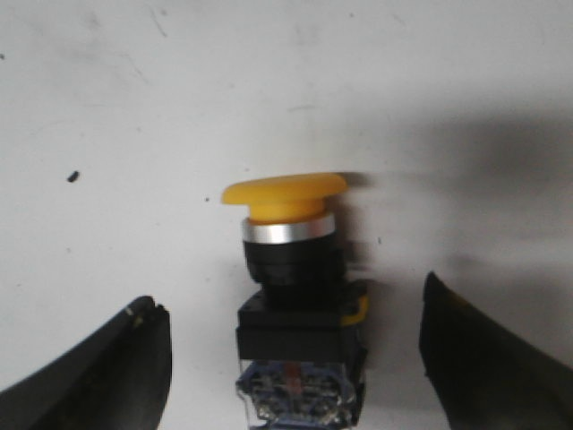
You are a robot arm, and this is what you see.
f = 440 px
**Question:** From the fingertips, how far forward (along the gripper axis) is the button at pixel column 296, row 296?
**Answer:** About 0.6 in along the axis.

